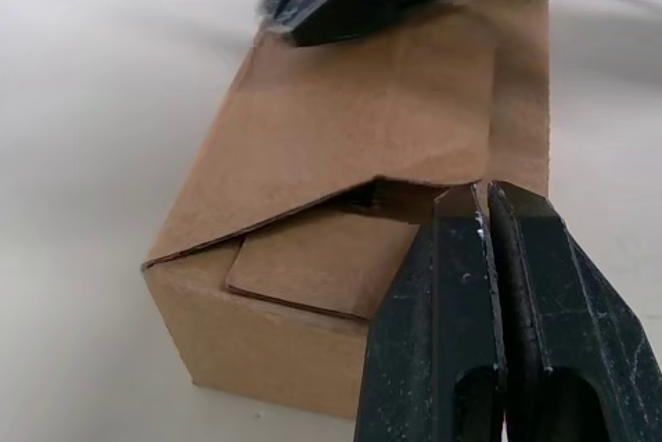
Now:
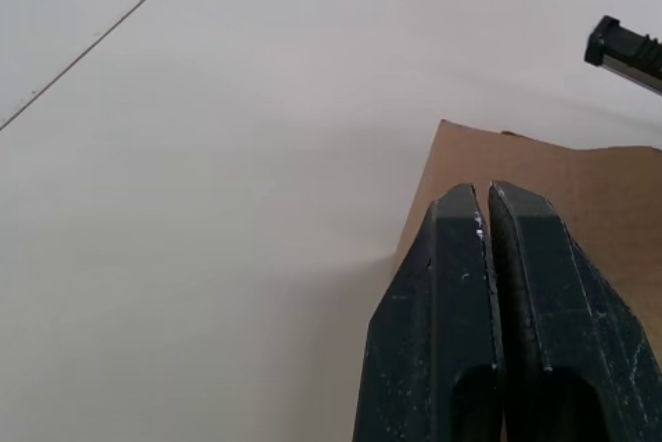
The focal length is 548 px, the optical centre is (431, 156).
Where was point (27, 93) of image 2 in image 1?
out of view
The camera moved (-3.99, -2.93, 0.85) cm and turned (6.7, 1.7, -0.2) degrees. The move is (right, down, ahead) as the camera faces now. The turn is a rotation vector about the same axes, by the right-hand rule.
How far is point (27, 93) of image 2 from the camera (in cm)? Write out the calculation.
Match in image 1: out of view, so can't triangulate
Depth: about 21.9 cm
